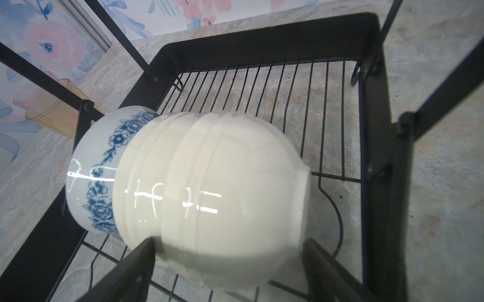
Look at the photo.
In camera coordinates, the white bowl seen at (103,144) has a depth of twelve centimetres.
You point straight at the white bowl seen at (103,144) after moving nine centimetres left and four centimetres up.
